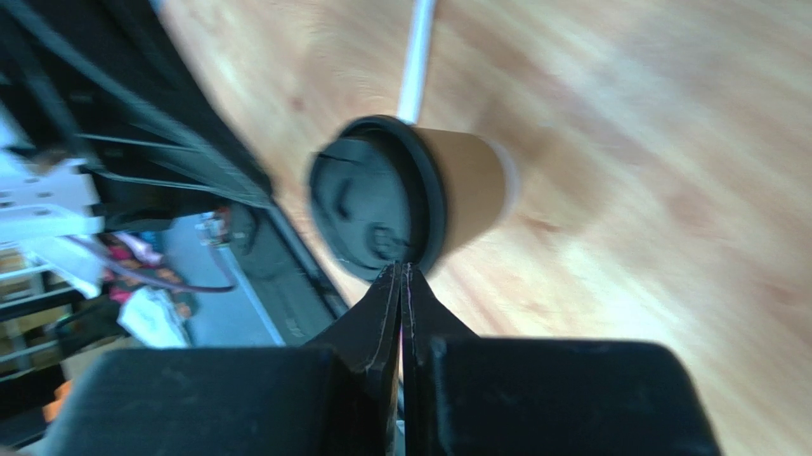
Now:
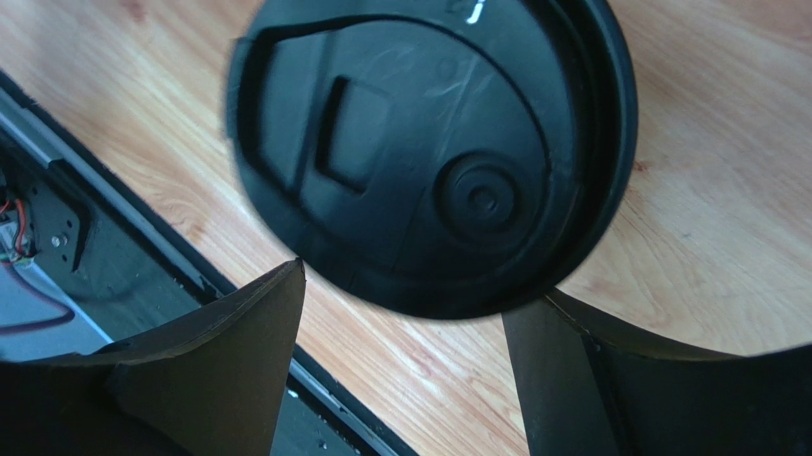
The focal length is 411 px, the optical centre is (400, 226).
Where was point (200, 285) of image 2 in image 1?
[316, 275]
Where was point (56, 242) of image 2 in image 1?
[240, 235]
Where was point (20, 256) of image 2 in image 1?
[222, 241]
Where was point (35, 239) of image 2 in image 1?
[230, 232]
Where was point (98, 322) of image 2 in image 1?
[255, 292]
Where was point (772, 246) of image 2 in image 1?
[630, 291]
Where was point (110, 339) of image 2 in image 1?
[258, 306]
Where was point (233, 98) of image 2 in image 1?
[311, 187]
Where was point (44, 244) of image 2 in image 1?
[233, 236]
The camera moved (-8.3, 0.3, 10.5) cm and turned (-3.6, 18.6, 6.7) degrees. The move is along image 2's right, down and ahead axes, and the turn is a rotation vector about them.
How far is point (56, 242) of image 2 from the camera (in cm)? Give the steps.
In image 1: (240, 235)
Lens distortion: small
Corrected for the turn = (240, 235) rotated by (3.6, -18.6, -6.7) degrees = (58, 240)
Disparity in x = 58 − 56 = 2 px, too small to triangulate
Depth ≈ 33.5 cm
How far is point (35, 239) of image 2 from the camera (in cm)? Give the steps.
In image 1: (230, 232)
Lens distortion: small
Corrected for the turn = (230, 232) rotated by (3.6, -18.6, -6.7) degrees = (43, 238)
Disparity in x = 43 − 35 = 8 px, too small to triangulate
Depth ≈ 34.9 cm
